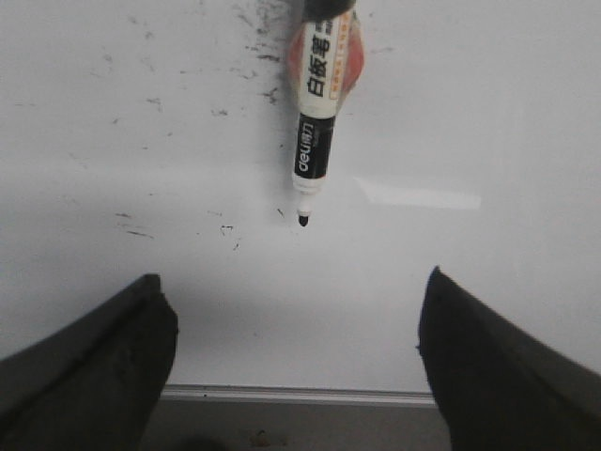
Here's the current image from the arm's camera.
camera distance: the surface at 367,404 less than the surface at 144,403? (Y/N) N
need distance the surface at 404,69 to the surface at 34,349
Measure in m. 0.163 meters
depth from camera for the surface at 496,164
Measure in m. 0.215 meters
